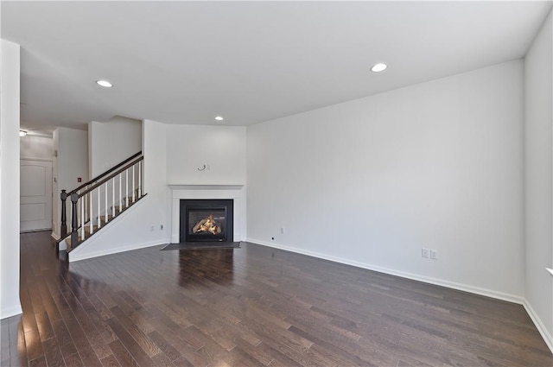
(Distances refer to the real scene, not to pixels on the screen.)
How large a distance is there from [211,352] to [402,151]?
10.4ft

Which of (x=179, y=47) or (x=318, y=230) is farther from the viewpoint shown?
(x=318, y=230)

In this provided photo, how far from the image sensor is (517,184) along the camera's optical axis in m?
2.46

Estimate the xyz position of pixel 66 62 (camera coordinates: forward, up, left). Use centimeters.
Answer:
(250, 131, 227)

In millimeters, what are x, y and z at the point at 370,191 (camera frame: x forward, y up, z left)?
(3471, -117, -1405)

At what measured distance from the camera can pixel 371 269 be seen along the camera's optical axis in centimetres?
342

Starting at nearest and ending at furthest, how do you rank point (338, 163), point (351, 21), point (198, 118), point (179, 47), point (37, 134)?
point (351, 21)
point (179, 47)
point (338, 163)
point (198, 118)
point (37, 134)

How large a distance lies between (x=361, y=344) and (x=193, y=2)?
2.87 metres

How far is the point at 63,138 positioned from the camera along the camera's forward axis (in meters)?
5.53

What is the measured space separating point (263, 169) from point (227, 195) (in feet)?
3.28

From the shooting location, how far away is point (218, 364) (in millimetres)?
1621

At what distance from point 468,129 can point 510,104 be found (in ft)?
1.35

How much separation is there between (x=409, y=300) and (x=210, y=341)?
2091 mm

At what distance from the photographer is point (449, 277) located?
2.84 m

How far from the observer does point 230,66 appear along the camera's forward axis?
8.30 feet

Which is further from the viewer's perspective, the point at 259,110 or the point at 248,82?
the point at 259,110

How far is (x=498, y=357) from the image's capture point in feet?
5.58

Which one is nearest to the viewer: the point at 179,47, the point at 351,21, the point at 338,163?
the point at 351,21

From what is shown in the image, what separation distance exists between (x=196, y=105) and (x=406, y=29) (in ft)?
10.1

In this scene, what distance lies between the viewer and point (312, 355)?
171 centimetres

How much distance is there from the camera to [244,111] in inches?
165

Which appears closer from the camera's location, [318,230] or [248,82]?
[248,82]

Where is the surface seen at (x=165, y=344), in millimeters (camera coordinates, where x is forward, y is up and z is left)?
(1812, -1264, 869)
